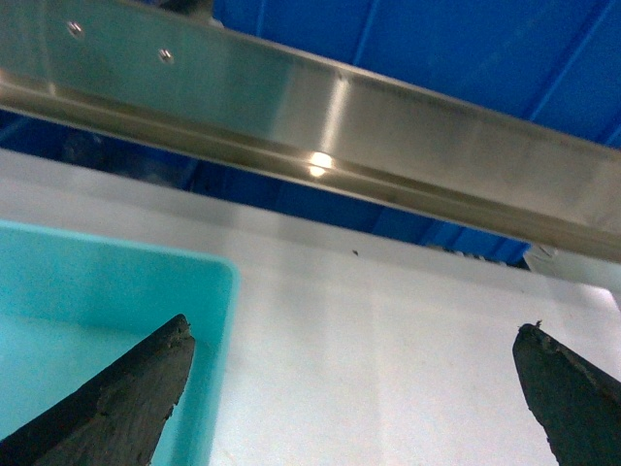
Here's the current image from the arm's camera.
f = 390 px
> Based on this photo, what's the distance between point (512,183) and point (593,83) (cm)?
I'd say 8.7 centimetres.
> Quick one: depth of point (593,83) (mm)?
About 284 millimetres from the camera.
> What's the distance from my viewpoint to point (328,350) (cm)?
The depth is 32.7 centimetres.
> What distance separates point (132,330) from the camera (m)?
It's about 0.286 metres away.
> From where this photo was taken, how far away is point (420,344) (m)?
That's 0.356 metres.
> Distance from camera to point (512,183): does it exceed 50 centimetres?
no
